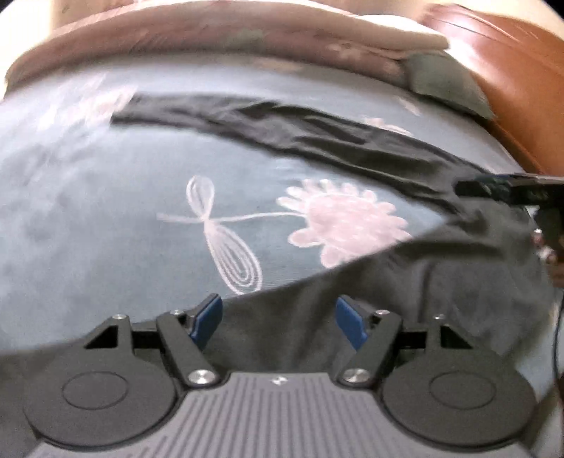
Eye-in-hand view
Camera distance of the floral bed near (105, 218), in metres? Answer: ~0.208 metres
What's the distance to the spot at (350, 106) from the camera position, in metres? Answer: ~0.496 metres
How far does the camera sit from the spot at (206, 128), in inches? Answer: ~12.9 inches
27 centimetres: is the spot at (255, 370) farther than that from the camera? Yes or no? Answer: no
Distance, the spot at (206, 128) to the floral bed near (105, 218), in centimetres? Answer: ~18.8 centimetres
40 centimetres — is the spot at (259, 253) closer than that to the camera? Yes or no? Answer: yes
